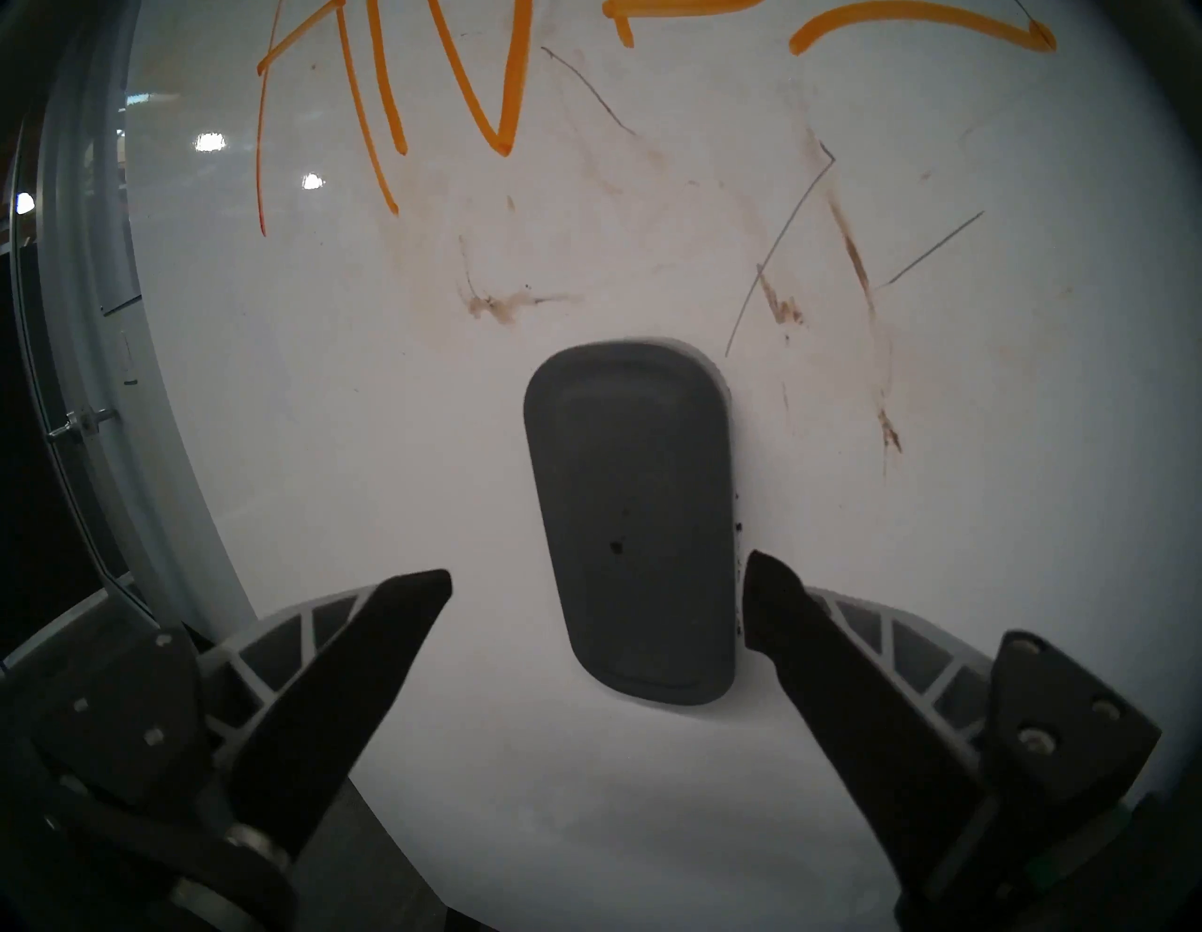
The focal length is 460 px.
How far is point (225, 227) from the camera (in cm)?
18.2
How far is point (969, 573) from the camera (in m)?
0.12
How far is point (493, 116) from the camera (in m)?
0.12
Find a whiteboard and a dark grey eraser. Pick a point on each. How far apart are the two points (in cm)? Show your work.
Whiteboard: at (325, 390), depth ~ 19.4 cm
Dark grey eraser: at (633, 521), depth ~ 13.1 cm
Difference in the image plane ~ 13.9 cm
Depth difference = 19.4 - 13.1 = 6.3 cm
Total distance = sqrt(difference in the image plane**2 + depth difference**2) = sqrt(13.9**2 + 6.3**2) = 15.3 cm
